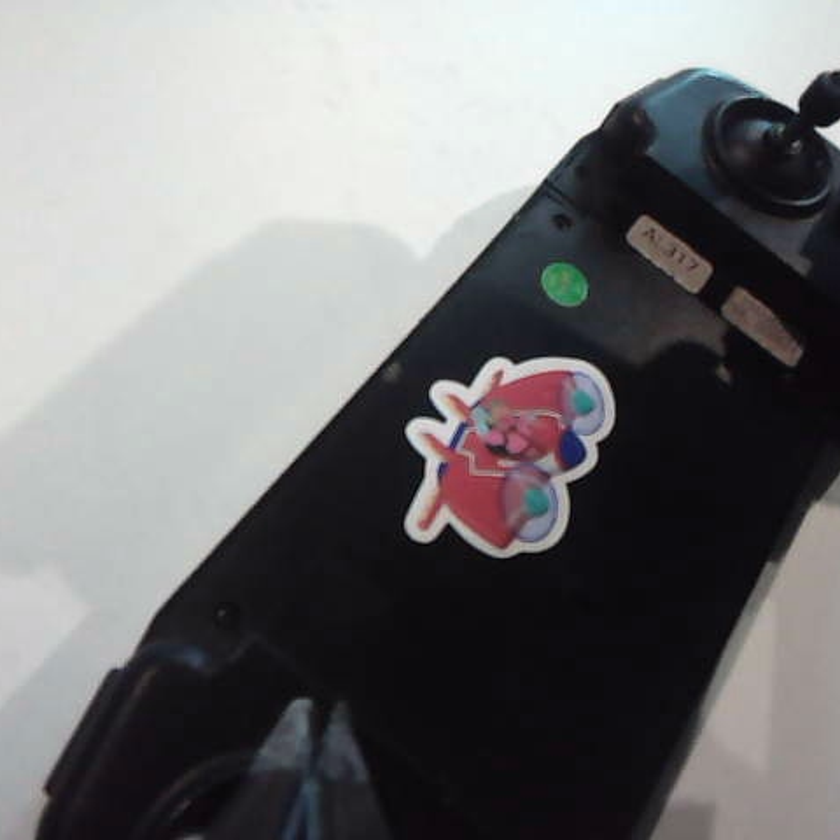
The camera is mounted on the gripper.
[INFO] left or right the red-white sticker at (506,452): Right
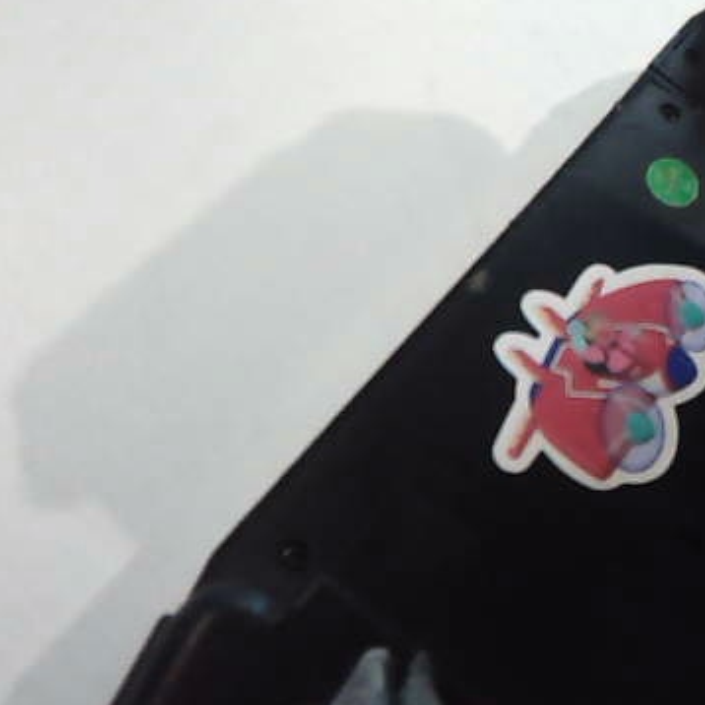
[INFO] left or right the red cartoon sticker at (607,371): Right
